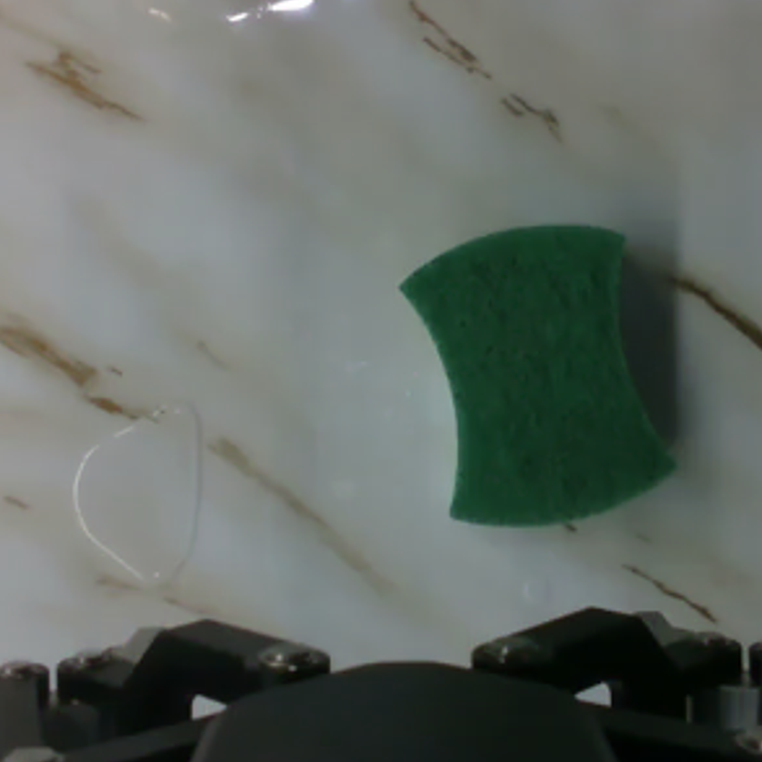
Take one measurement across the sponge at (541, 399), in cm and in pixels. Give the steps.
Actual size ≈ 9.9 cm
Edge pixels: (504, 231), (568, 518)
Size in the image = √((568 - 504)² + (518 - 231)²) = 294 px
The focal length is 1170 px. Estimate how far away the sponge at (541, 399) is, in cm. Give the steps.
Distance from the camera = focal length · actual size / size in the image = 1170 · 9.9 / 294 = 39.4 cm
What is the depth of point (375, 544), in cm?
42.3
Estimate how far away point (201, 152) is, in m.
0.42
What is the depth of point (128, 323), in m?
0.42
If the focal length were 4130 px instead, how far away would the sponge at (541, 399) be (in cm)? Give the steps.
Distance from the camera = focal length · actual size / size in the image = 4130 · 9.9 / 294 = 139.1 cm
